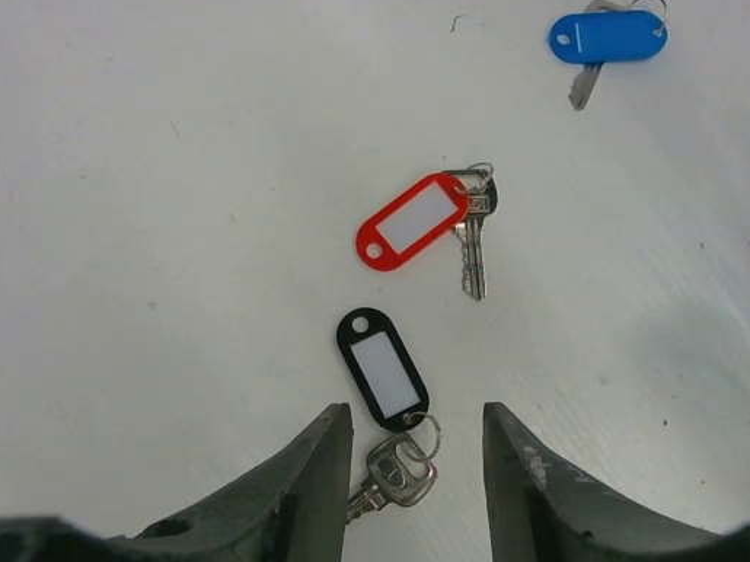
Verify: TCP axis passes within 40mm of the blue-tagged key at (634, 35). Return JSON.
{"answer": false}
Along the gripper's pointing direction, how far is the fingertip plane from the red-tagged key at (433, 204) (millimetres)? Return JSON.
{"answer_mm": 98}
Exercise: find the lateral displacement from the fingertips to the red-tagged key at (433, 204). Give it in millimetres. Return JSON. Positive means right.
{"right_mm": 7}
